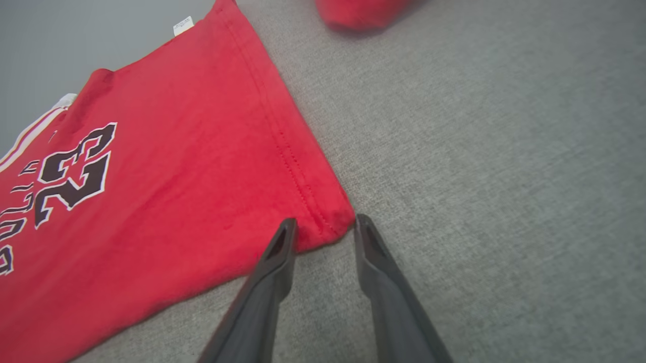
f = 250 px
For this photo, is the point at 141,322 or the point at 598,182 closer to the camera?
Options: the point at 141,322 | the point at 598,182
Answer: the point at 598,182
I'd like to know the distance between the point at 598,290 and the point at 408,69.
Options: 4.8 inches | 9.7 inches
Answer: 4.8 inches
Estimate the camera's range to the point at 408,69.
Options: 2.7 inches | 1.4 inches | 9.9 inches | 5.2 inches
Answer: 5.2 inches
